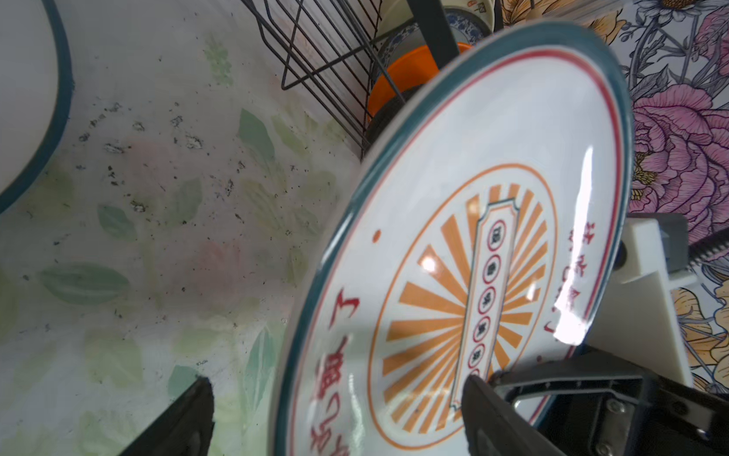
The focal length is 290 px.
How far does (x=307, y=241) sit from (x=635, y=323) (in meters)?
0.23

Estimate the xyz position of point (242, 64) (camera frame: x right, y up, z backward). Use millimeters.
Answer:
(-102, 127, -236)

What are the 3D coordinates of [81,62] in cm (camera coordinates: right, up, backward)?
(-15.5, 8.5, -14.7)

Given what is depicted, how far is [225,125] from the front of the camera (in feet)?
0.71

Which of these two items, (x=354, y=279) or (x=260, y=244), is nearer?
(x=354, y=279)

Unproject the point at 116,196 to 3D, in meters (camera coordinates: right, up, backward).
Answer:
(-0.141, 0.017, -0.154)

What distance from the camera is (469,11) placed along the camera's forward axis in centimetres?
32.9

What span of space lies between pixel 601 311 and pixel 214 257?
24.7 cm

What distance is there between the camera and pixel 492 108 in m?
0.08

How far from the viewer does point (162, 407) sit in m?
0.16

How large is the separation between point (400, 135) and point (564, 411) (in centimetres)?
18.7

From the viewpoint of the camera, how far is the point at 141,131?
0.17 meters

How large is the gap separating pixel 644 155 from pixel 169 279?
848mm

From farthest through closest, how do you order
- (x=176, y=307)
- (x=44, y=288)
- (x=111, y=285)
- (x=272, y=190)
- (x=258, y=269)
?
1. (x=272, y=190)
2. (x=258, y=269)
3. (x=176, y=307)
4. (x=111, y=285)
5. (x=44, y=288)

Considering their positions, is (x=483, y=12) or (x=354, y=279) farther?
(x=483, y=12)

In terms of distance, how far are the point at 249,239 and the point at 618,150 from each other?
21.9cm

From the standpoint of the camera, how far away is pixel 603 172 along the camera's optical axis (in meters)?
0.13

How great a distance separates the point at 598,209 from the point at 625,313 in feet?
0.26

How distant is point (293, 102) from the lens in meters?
0.28

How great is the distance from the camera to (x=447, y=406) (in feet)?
0.41

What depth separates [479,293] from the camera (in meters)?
0.12

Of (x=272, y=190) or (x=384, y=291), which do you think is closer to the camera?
(x=384, y=291)

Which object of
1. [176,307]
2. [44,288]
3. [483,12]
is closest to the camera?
[44,288]
